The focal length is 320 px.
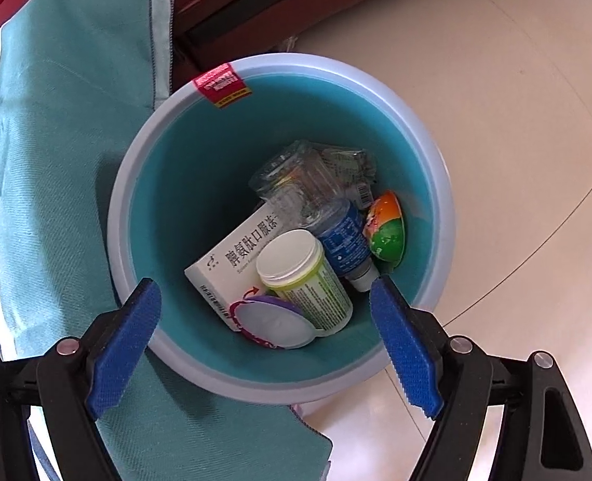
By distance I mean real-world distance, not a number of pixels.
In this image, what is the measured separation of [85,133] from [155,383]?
0.208m

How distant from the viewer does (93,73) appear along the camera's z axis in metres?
0.251

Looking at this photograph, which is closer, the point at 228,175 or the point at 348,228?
the point at 348,228

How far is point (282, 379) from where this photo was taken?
0.628 feet

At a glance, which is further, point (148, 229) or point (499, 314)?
point (499, 314)

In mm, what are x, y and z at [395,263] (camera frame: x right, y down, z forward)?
(84, 20, 258)

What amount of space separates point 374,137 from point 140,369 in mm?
234

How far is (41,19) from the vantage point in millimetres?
200

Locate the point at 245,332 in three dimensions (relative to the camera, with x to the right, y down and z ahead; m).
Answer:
(-0.039, 0.075, 0.247)

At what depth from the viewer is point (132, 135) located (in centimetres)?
27.8

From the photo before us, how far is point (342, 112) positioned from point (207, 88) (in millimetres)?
103

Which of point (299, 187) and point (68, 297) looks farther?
point (299, 187)

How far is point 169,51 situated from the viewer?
1.084ft

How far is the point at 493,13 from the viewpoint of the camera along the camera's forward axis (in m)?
0.563

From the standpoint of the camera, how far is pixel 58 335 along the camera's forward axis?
0.478 ft

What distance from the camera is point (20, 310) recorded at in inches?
6.13

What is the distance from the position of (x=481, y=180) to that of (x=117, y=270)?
2.087 feet

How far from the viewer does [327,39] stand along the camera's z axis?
63.0cm

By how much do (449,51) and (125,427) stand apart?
835 millimetres

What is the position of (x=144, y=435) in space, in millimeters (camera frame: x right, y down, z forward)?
(-85, 120, 149)

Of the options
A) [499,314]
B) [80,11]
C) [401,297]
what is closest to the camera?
[401,297]

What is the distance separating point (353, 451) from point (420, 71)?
0.830 metres

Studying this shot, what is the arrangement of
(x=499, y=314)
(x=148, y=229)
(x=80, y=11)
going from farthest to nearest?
(x=499, y=314), (x=80, y=11), (x=148, y=229)
